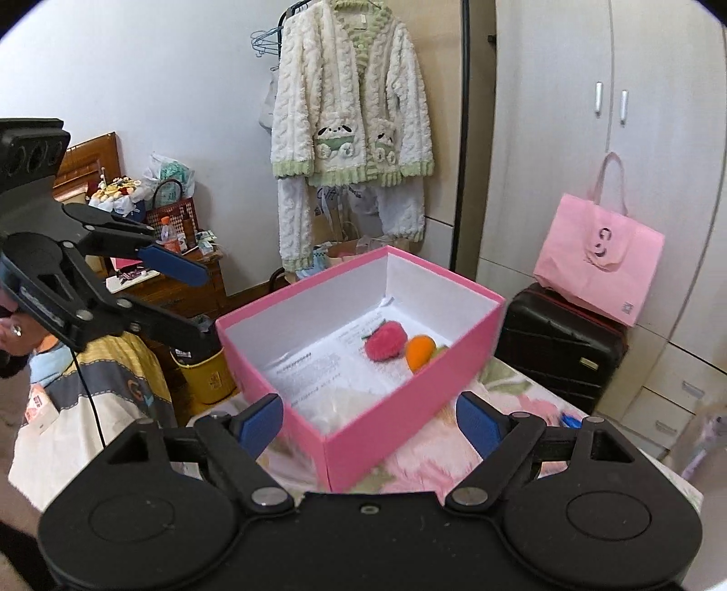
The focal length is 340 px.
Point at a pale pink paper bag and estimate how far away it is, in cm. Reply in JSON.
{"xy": [599, 257], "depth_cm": 69.8}
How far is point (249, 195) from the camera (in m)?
1.45
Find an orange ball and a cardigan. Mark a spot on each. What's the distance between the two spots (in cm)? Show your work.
Orange ball: pixel (420, 349), depth ≈ 43.4 cm
Cardigan: pixel (352, 113), depth ≈ 87.9 cm
Difference across the image ≈ 67.2 cm
Depth difference = 87.9 − 43.4 = 44.5 cm
Straight-line distance = √(difference across the image² + depth difference²) = √(67.2² + 44.5²) = 80.6 cm
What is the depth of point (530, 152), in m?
0.80
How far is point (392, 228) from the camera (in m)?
1.31
